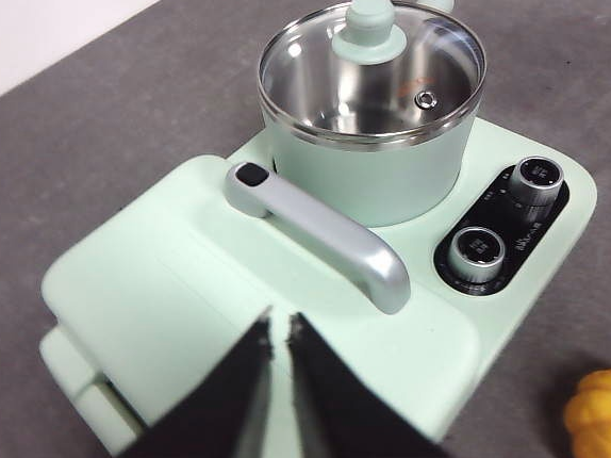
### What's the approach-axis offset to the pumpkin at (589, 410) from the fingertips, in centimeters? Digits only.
12.8

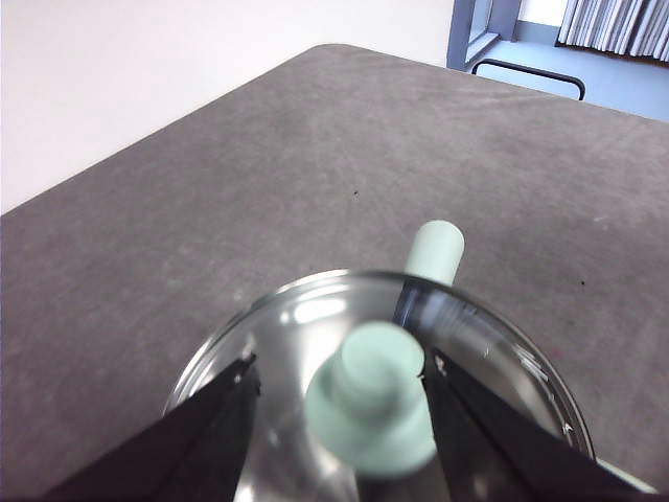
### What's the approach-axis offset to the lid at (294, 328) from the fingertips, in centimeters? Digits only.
9.2

